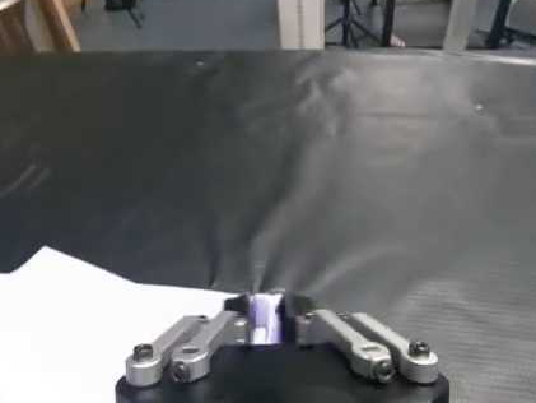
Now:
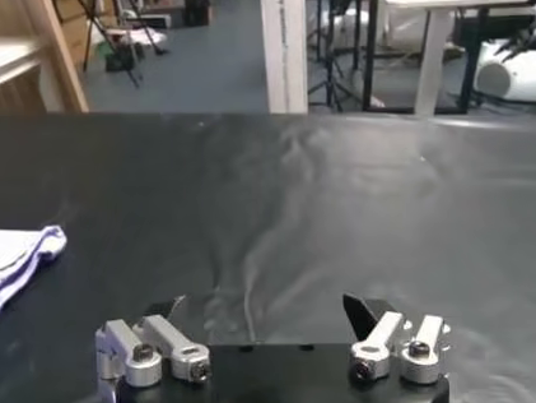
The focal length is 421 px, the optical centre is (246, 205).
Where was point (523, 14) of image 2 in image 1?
out of view
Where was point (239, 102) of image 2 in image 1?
[249, 43]
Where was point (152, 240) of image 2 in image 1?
[135, 211]
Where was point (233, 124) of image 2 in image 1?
[239, 63]
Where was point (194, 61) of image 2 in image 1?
out of view
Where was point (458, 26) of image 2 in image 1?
out of view
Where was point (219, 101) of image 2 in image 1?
[227, 42]
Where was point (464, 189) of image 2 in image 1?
[531, 145]
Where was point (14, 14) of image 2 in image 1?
out of view
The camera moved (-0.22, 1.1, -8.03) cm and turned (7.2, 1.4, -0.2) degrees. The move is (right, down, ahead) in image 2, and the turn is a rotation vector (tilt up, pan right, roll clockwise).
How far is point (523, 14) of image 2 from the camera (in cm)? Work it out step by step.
Same point in image 1: out of view, so can't triangulate
Estimated depth ≈ 313.7 cm
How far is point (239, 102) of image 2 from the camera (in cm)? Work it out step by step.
Same point in image 1: (249, 43)
Lens distortion: small
With the camera's turn undone = (249, 43) rotated by (-7.2, -1.4, 0.2) degrees = (239, 101)
Shift in y = 101 − 102 = -1 px, too small to triangulate
Estimated depth ≈ 282.7 cm
